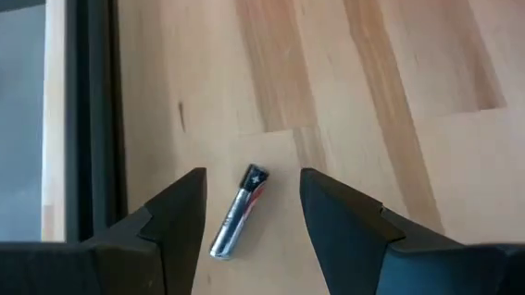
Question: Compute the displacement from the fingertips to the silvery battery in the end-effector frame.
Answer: 7 millimeters left, 24 millimeters down, 15 millimeters forward

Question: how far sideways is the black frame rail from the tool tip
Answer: 79 millimeters left

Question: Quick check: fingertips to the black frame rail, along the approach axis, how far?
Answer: 46 millimeters

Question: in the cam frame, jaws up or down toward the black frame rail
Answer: up

